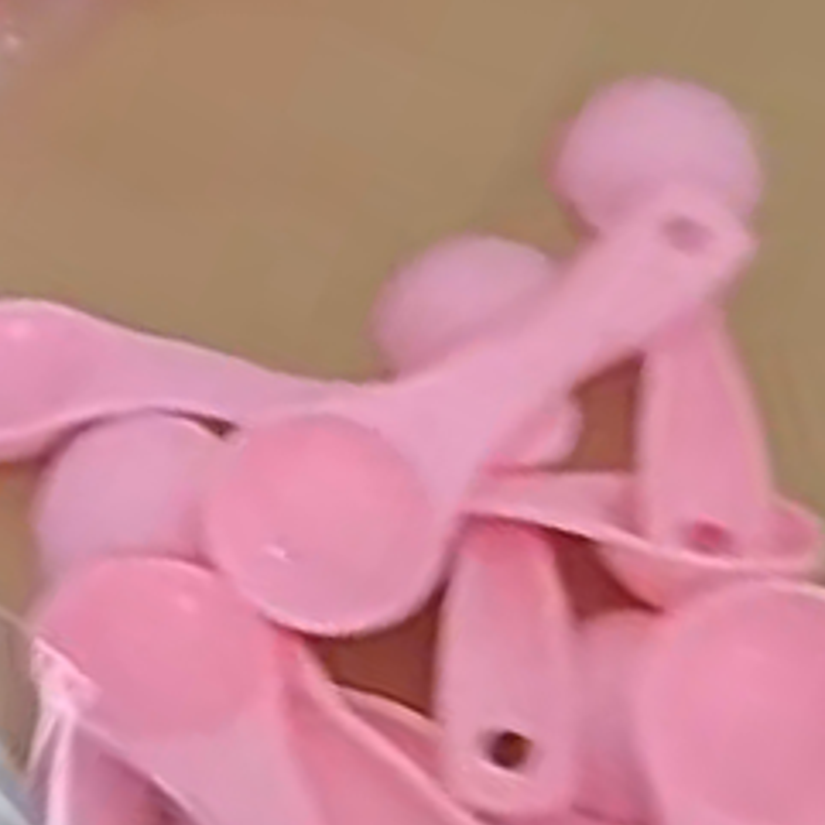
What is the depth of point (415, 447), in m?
0.326
